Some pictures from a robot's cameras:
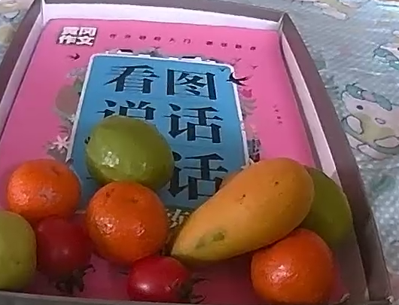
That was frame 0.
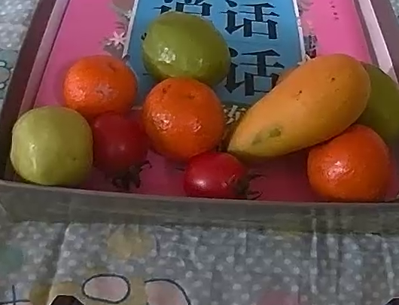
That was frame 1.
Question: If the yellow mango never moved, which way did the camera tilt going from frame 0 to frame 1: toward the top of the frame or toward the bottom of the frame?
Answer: Toward the bottom of the frame.

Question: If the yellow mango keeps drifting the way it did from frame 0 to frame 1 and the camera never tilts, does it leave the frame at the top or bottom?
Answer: Top.

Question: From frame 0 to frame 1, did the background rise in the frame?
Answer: Yes.

